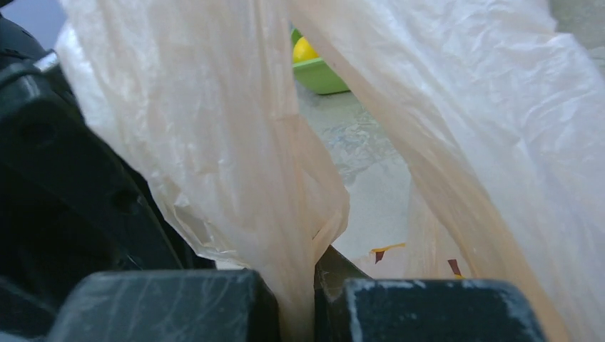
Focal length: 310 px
[request] Lateral shift needed to align the end effector with the bag near (177, 65) in centimetres? Round it. Reply in plain English.
[reply] The side-to-side move that centers the gripper on the bag near (177, 65) is 3 centimeters left.
[request] In this image, how far are the gripper's fingertips from the lime-green tray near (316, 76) in centimetres? Round it. Reply in plain English.
[reply] The straight-line distance between the gripper tips and the lime-green tray is 37 centimeters.
